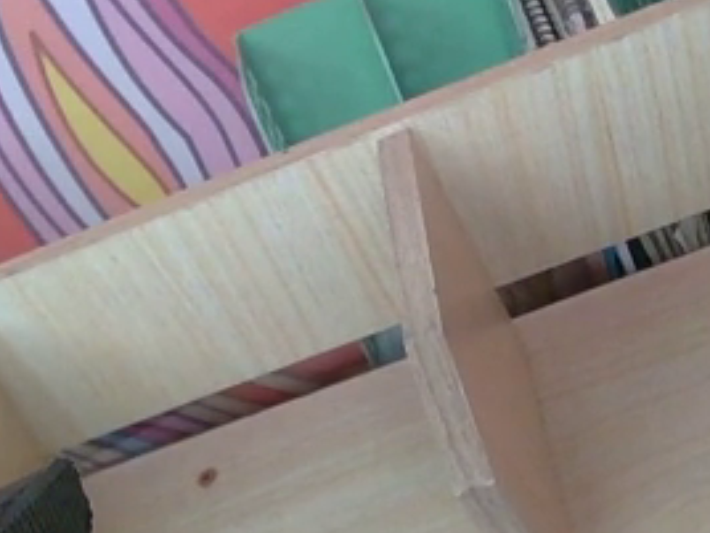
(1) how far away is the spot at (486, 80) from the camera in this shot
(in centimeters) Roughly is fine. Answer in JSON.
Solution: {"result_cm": 35}
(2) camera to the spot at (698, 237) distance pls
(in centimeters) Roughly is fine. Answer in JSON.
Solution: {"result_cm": 49}
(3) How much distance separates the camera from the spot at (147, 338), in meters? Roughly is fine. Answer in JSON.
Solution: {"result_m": 0.40}
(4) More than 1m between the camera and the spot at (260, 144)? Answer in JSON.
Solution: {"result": false}
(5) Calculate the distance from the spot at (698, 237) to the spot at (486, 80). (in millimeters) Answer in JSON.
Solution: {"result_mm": 186}
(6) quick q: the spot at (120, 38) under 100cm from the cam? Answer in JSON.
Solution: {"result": true}
